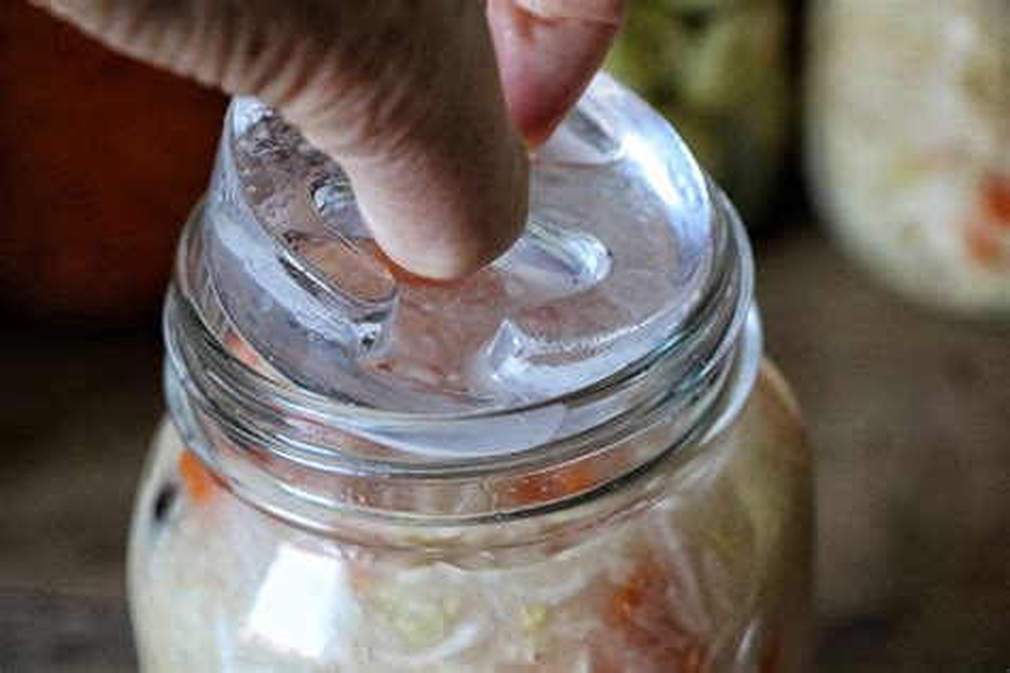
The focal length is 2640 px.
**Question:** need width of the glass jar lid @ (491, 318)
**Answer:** 6.8 centimeters

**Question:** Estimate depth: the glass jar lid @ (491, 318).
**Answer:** 35.4 centimeters

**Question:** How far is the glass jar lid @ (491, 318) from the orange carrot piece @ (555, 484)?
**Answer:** 2.4 centimeters

